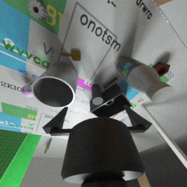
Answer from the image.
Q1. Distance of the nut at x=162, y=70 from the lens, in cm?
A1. 24.0

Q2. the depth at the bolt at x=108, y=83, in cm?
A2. 25.2

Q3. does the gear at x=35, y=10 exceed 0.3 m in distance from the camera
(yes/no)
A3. No

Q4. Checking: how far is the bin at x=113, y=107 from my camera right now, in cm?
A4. 30.8

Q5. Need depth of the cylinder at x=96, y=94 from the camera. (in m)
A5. 0.212

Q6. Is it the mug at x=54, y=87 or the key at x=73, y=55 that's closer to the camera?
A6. key

